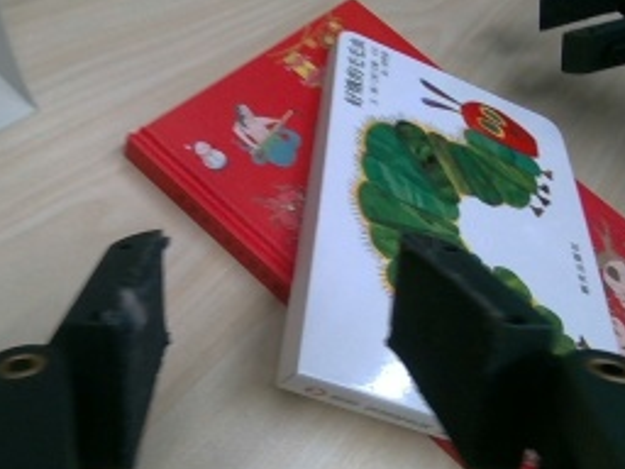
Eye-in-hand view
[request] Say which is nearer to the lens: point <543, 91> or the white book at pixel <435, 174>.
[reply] The white book at pixel <435, 174>.
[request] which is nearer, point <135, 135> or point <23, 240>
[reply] Point <23, 240>.
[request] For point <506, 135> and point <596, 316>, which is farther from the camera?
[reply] Point <506, 135>.
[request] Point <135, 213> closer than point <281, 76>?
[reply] Yep.
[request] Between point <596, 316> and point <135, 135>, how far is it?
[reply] Around 19.2 cm.
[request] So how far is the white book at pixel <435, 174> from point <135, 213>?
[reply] Around 12.3 cm.
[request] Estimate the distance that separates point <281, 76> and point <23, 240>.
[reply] Around 13.5 cm.
